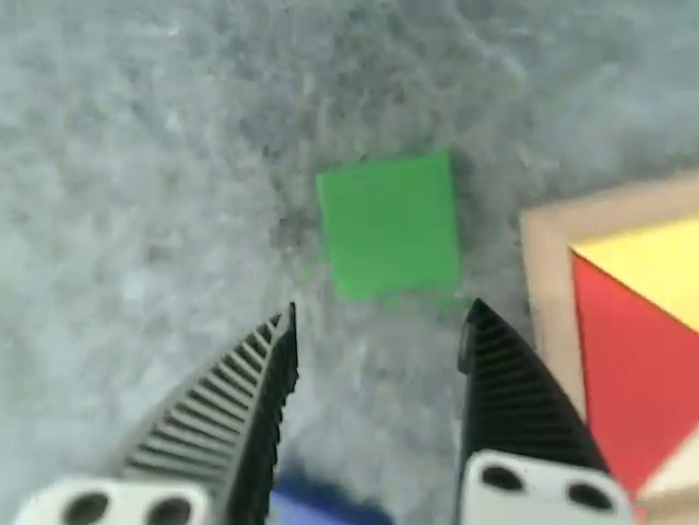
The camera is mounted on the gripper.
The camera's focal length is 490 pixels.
Q: If I'm looking through this camera, how far away is the spot at pixel <153, 225> in mm? Just the number.
A: 139
Q: Is the gap between the camera and the green square at <388, 224> smaller than 300 millimeters? Reply YES or NO.
A: YES
Q: Camera-to-spot at pixel <497, 49> range in mm? Just the number.
A: 128
